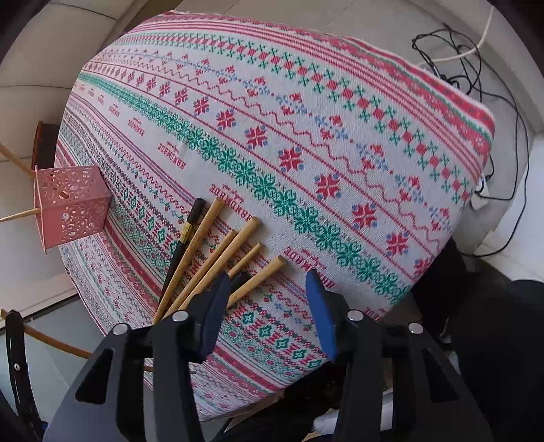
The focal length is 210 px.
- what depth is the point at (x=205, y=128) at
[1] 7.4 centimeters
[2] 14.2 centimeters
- 2
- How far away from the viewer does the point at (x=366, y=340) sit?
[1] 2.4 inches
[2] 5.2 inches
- 1
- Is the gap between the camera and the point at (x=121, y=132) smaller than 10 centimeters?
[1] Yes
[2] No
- 2
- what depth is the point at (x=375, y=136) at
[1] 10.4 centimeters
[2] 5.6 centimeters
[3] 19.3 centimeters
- 1
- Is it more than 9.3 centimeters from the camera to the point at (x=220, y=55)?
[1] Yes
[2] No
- 1
